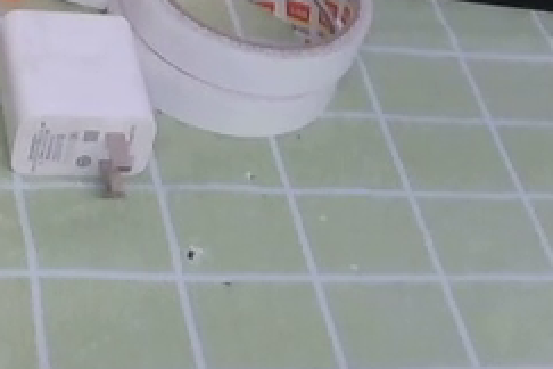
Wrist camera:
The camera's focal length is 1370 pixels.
lens-to-white charger @ x=73, y=92 distance (centimetres): 44.8
breadth of the white charger @ x=73, y=92 (centimetres): 4.8
